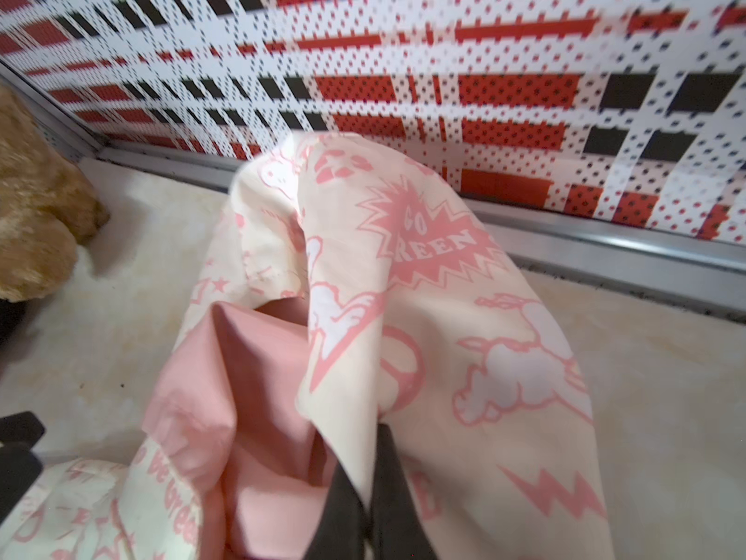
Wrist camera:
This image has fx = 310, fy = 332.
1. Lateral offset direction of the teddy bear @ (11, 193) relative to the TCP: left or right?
The teddy bear @ (11, 193)? left.
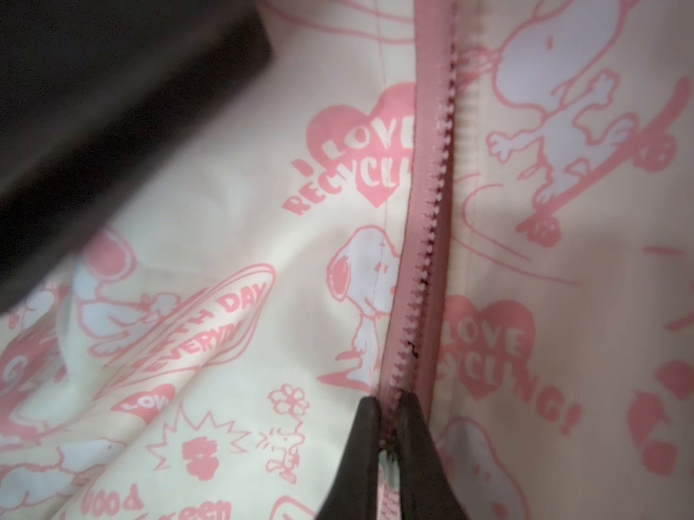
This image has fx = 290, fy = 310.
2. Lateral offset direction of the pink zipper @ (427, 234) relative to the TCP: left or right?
The pink zipper @ (427, 234)? right.
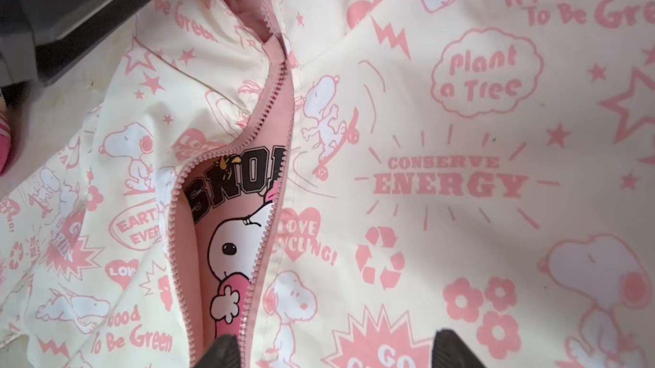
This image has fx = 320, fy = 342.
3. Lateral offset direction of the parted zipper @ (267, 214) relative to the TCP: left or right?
The parted zipper @ (267, 214)? left.
